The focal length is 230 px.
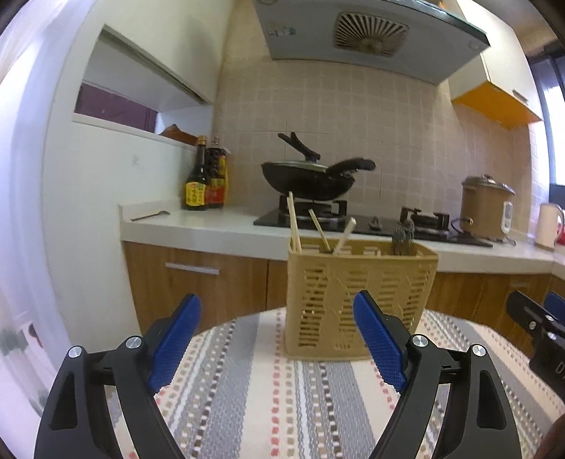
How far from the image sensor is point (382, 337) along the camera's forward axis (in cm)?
7.7

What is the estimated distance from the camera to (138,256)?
0.502 metres

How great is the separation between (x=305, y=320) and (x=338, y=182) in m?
0.471

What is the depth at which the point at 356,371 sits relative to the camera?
0.229m

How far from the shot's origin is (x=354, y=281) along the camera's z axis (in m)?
0.226

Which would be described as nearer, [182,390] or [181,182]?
[182,390]

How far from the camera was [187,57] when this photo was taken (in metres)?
0.630

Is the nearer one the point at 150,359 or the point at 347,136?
the point at 150,359

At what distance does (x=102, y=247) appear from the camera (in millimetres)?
420

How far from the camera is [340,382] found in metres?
0.213

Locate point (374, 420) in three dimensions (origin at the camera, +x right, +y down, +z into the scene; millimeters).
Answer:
(94, 189, 154)

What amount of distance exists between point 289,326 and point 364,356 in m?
0.110

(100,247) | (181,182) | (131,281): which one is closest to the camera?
(100,247)

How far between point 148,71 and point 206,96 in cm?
35.8

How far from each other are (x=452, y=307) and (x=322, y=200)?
499 mm

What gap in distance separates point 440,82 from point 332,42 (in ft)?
1.966

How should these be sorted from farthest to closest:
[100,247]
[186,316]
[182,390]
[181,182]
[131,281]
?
[181,182] → [131,281] → [100,247] → [182,390] → [186,316]

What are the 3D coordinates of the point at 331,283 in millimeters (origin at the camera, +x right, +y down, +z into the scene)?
(51, 56, 228)

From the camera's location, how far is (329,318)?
239 millimetres

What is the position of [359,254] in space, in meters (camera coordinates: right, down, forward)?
(0.103, 0.033, 0.293)

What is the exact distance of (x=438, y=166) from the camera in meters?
0.912

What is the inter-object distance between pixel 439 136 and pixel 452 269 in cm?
83.4
